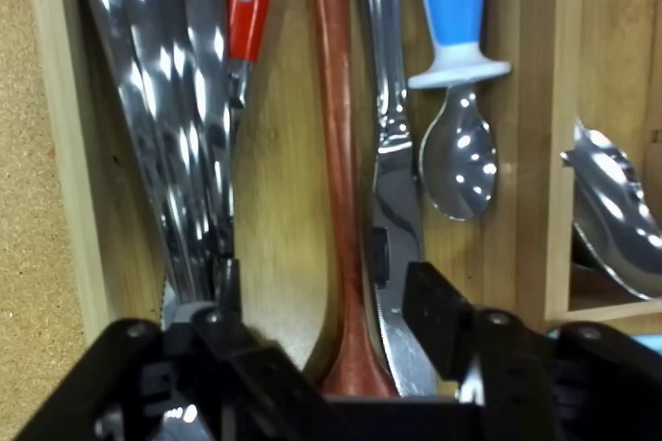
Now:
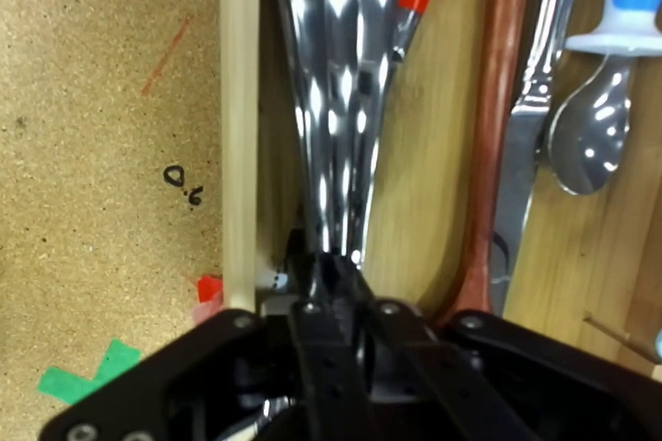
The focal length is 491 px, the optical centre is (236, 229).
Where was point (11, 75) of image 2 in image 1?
out of view
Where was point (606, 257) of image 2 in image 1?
[485, 278]
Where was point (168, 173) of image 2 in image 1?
hidden
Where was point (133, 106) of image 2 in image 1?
[41, 169]
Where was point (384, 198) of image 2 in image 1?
[258, 239]
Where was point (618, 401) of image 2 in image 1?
on the gripper
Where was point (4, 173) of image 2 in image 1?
out of view
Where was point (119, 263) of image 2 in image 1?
[41, 326]
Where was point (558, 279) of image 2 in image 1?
hidden
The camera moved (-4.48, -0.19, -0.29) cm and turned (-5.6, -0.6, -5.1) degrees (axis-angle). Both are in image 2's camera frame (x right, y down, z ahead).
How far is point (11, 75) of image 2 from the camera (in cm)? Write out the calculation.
Match in image 1: out of view, so can't triangulate
Depth by eye ≈ 27.2 cm
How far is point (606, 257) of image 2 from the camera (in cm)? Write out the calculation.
Match in image 1: (485, 278)
Lens distortion: small
With the camera's turn undone = (485, 278) rotated by (5.6, 0.6, 5.1) degrees = (486, 252)
Shift in x = 486 − 606 = -120 px
Pixels from centre = 486 − 236 = 250 px
Depth = (focal length × move right − pixels from centre × move ahead) / shift = (491 × (-4.48) − 250 × (-0.29)) / (-120) = (-2199.68 − (-72.5)) / (-120) = -2127.18 / (-120) = 17.7 cm
